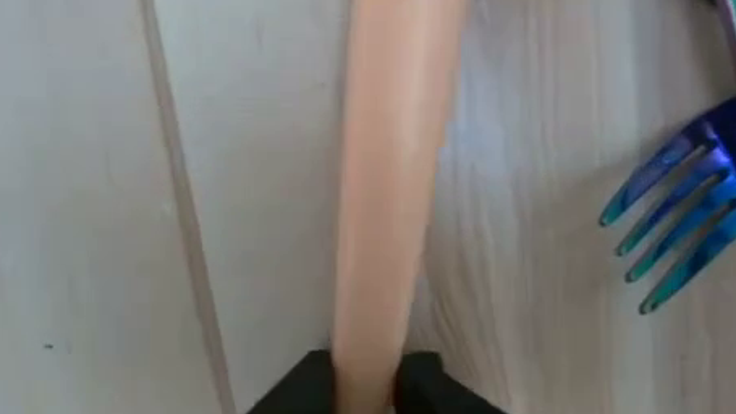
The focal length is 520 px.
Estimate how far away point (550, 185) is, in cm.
9.0
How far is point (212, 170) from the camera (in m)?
0.10
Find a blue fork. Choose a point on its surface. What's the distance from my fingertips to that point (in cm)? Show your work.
Where the fingertips would meet: at (361, 374), depth ≈ 10.9 cm
Blue fork: at (717, 201), depth ≈ 9.4 cm
Forward = object depth - fingertip depth = 9.4 - 10.9 = -1.5 cm
Right of the fingertips ≈ 6.4 cm
Down from the fingertips ≈ -3.4 cm
Total distance = sqrt(forward^2 + right^2 + down^2) = sqrt((-1.5)^2 + 6.4^2 + (-3.4)^2) = 7.4 cm
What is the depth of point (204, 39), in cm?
9.3
